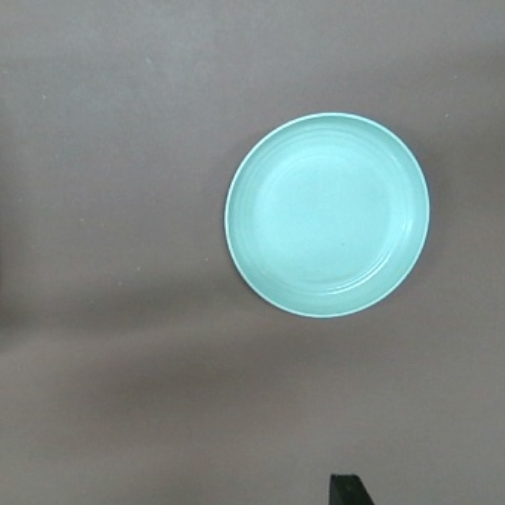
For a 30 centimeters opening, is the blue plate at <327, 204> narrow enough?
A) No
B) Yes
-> B)
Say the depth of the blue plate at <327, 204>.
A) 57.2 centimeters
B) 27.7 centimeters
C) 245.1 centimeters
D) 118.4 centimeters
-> A)
